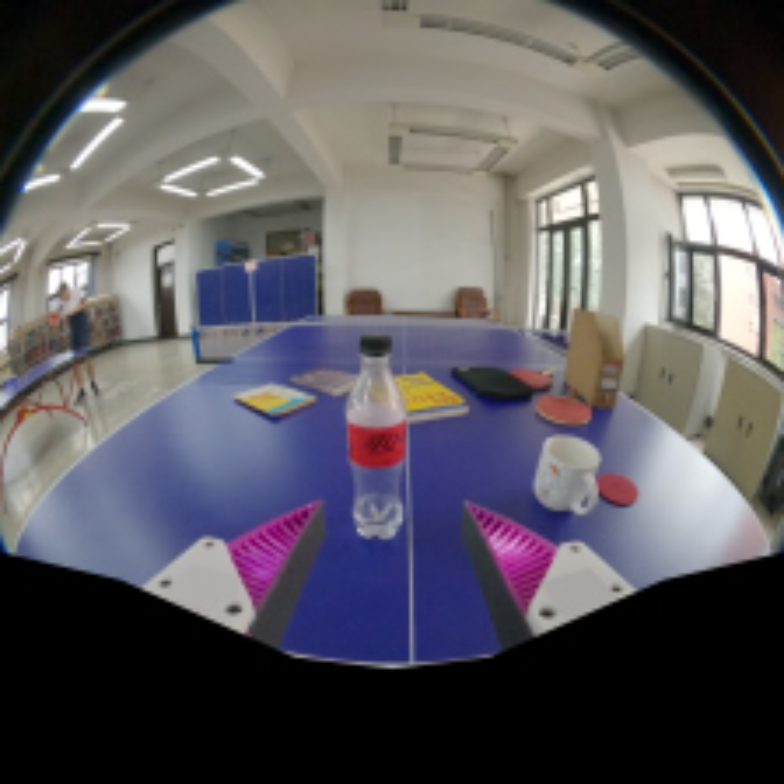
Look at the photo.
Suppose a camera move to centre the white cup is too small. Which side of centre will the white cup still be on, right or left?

right

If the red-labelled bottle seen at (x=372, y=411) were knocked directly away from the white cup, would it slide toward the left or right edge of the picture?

left

